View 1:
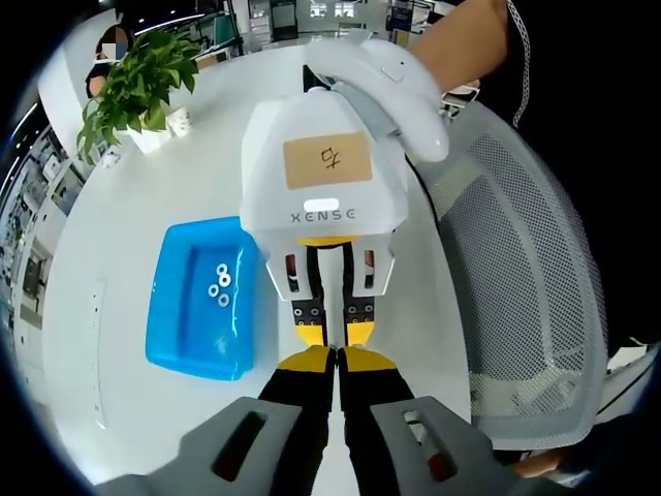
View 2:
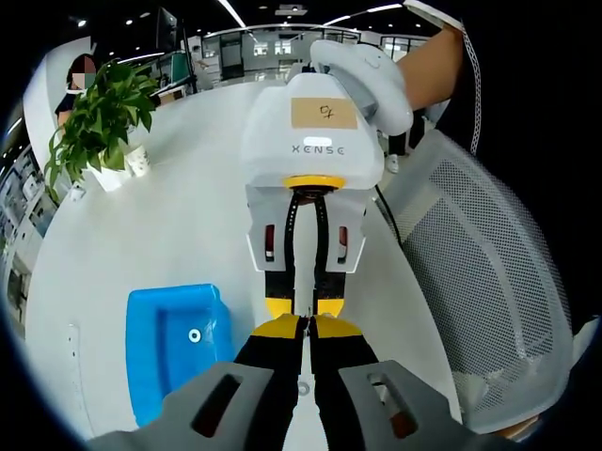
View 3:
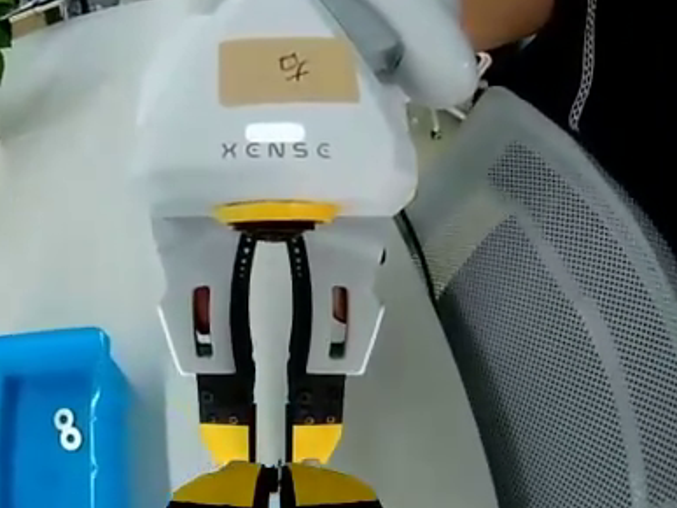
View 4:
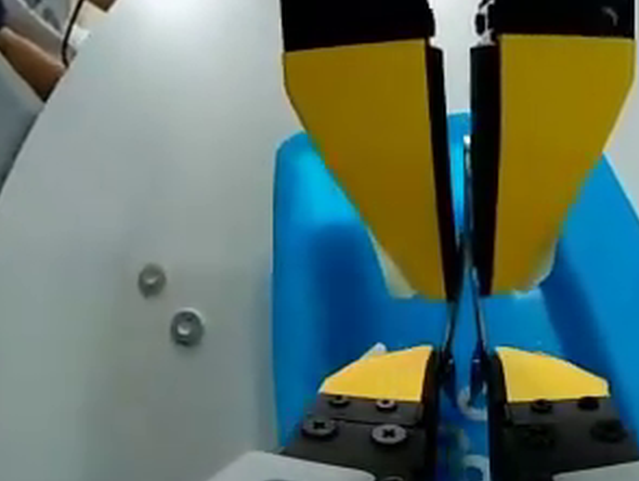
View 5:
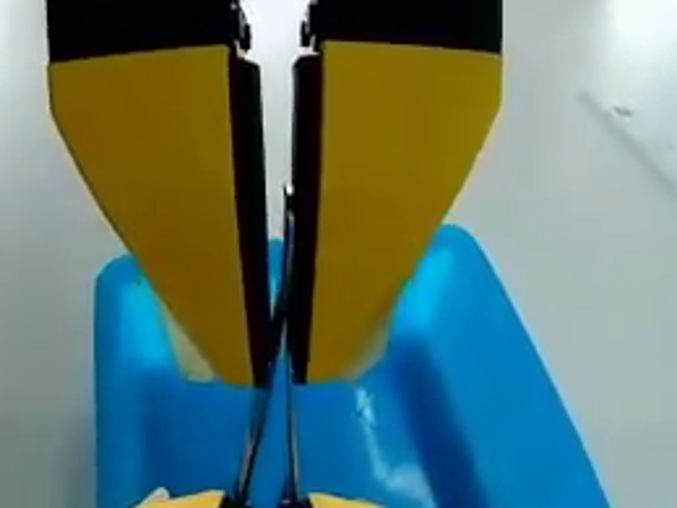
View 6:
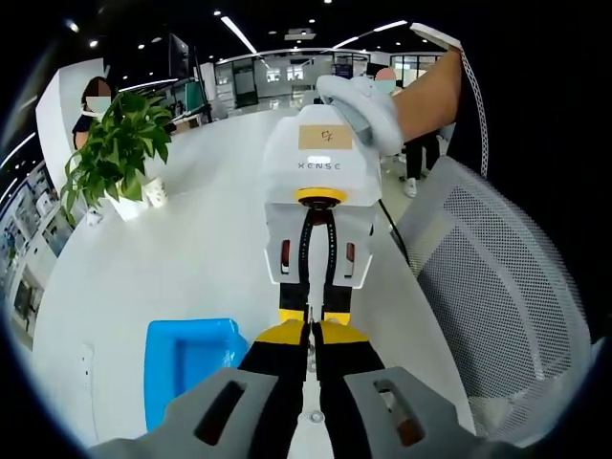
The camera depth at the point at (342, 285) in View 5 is 3 inches.
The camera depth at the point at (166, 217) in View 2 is 11 inches.
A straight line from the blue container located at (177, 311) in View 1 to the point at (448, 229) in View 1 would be 15 inches long.
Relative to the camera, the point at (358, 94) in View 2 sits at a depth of 3 inches.
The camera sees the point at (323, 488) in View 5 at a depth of 6 inches.
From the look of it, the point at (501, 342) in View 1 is 7 inches from the camera.
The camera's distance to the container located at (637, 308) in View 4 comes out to 5 inches.
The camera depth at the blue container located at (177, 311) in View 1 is 8 inches.
